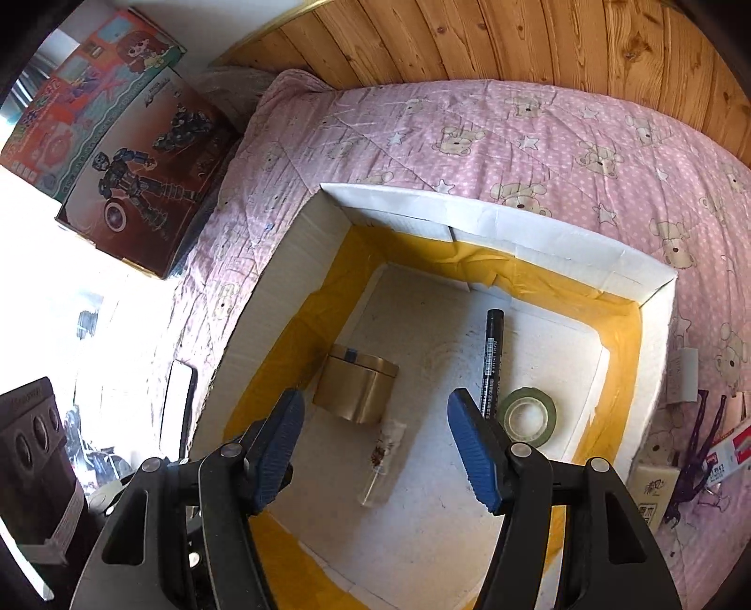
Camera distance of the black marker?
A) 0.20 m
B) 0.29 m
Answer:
A)
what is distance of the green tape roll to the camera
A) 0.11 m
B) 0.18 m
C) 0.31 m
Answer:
B)
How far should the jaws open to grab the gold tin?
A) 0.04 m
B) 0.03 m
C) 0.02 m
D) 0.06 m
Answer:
D)
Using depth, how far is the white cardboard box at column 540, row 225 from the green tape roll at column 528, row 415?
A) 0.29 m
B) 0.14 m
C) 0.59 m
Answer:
B)
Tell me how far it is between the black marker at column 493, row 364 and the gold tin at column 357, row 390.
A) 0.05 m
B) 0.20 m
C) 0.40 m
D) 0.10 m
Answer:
D)
